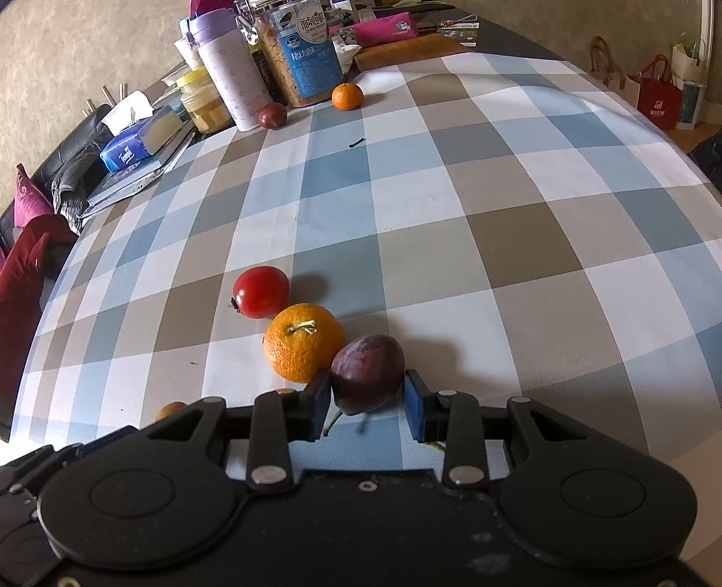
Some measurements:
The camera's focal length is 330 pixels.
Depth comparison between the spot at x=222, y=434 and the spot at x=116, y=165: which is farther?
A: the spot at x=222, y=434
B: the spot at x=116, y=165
B

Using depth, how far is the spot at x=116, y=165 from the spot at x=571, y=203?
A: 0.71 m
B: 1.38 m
A

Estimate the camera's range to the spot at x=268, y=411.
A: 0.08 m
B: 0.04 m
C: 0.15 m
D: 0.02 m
A

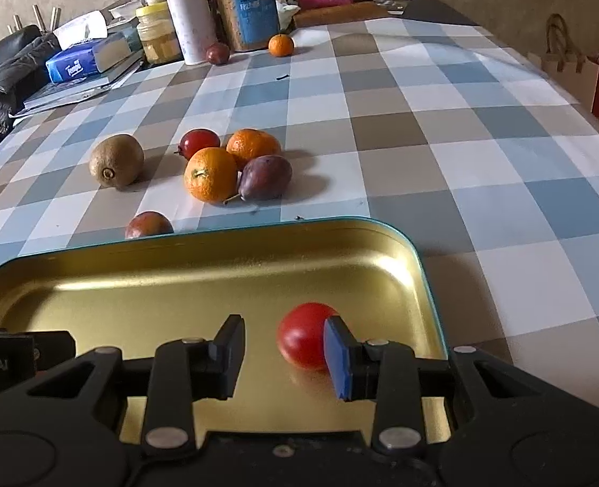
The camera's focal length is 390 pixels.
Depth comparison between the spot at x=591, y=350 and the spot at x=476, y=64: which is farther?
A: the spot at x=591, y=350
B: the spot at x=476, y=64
B

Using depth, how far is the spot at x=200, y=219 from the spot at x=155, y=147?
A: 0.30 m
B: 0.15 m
B

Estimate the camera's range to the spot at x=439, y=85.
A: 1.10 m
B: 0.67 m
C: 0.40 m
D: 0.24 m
C

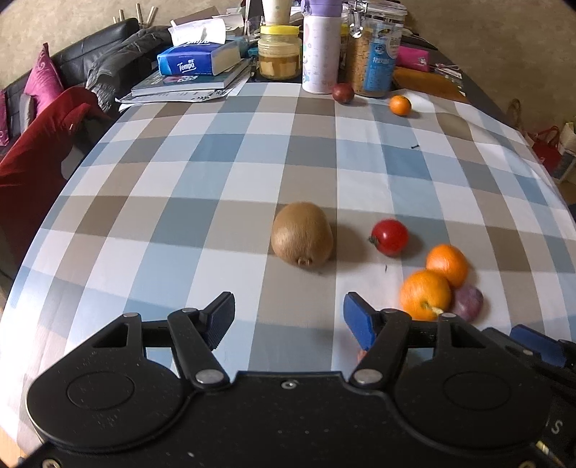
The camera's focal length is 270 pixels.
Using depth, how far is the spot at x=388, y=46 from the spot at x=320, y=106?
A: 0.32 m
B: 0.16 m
B

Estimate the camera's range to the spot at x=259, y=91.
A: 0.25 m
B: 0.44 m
B

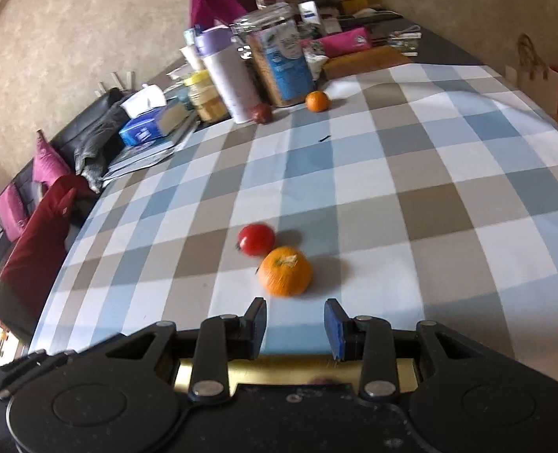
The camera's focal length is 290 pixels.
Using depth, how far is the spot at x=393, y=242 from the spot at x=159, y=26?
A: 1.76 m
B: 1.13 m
A

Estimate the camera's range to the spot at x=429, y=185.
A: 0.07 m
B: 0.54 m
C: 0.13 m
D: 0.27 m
D

